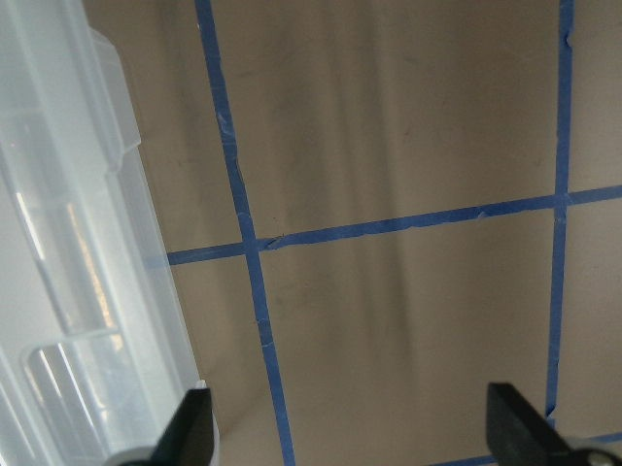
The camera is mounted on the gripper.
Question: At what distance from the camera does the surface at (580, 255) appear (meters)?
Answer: 0.355 meters

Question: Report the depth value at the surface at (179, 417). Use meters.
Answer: 0.125 meters

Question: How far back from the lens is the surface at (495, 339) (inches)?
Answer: 14.7 inches

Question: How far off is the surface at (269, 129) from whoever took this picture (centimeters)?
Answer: 30.9 centimeters

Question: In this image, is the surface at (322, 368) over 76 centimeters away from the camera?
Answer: No

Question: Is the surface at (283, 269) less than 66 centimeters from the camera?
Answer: Yes

